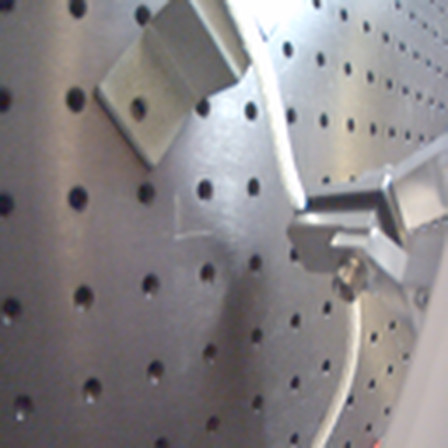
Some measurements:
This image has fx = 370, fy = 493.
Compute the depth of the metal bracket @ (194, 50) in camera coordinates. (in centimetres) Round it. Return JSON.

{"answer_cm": 12}

